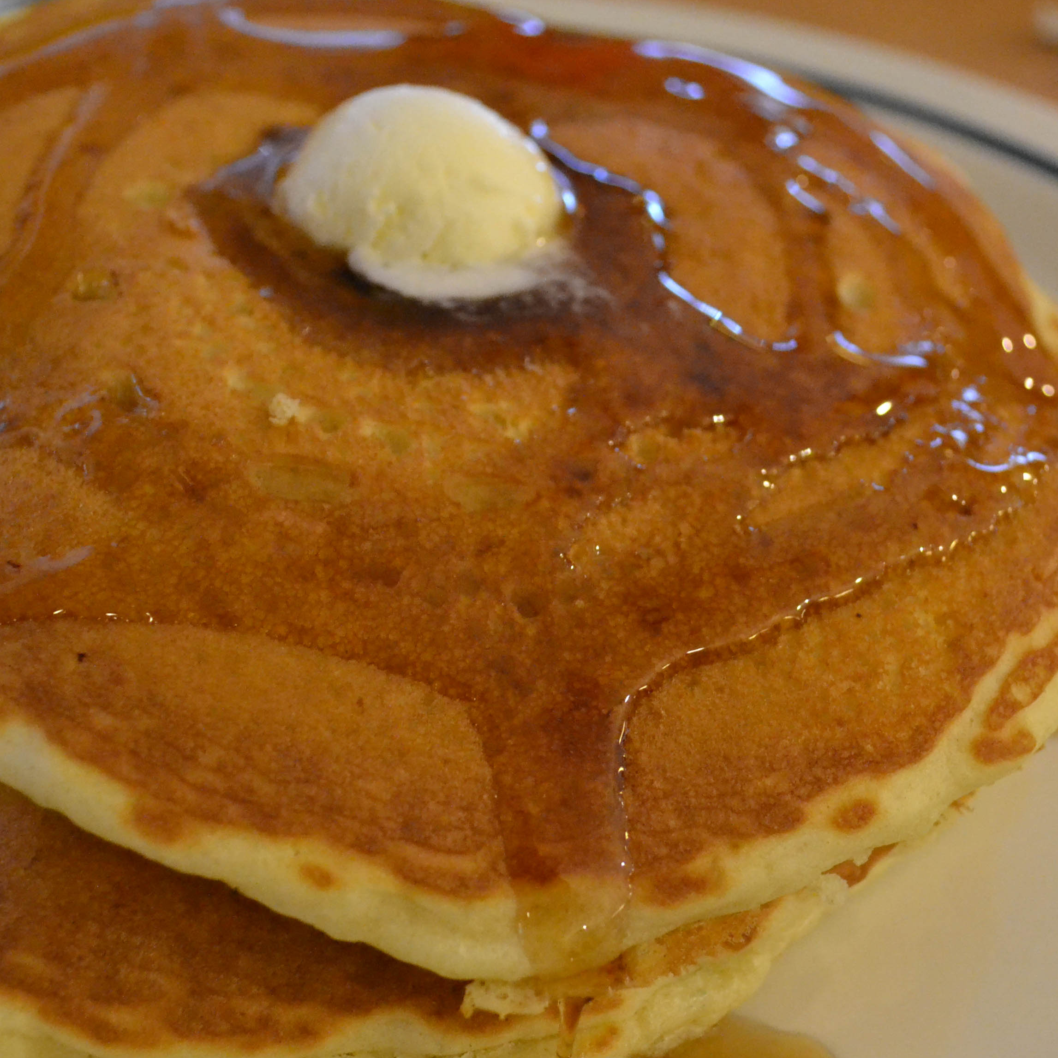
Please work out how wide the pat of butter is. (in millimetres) About 29 mm.
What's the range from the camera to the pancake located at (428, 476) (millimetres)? About 223 mm.
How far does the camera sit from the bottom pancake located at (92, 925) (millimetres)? About 210 mm.
